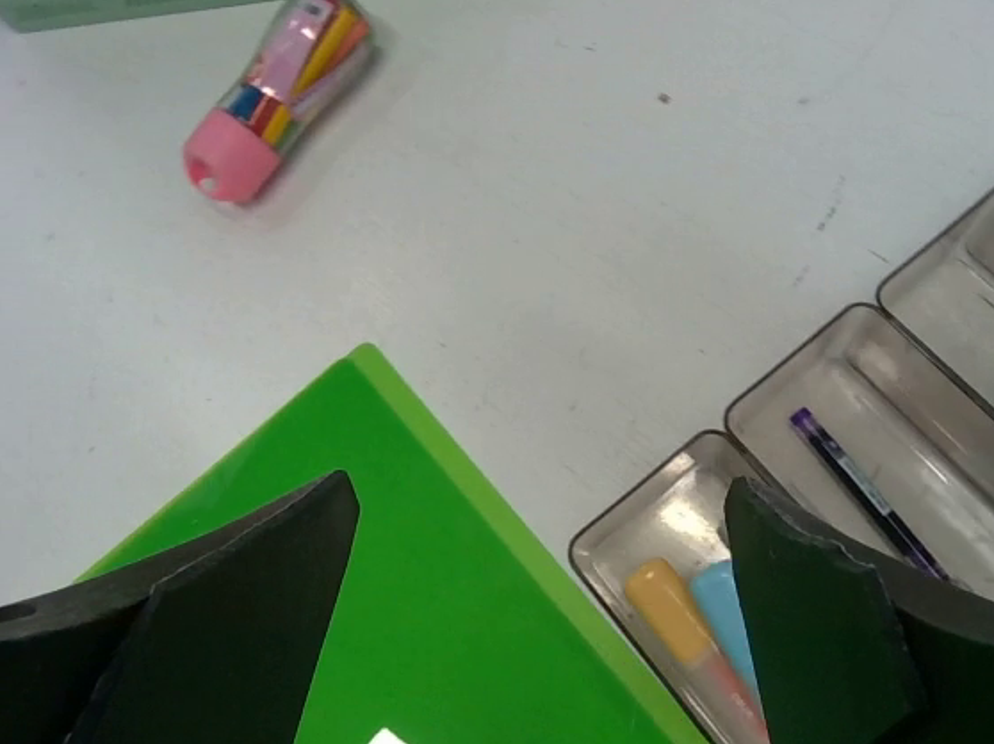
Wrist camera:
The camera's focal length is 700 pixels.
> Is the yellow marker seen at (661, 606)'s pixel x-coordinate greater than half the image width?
Yes
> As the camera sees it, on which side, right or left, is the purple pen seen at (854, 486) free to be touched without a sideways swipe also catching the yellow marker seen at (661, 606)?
Right
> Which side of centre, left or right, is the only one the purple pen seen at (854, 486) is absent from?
Left
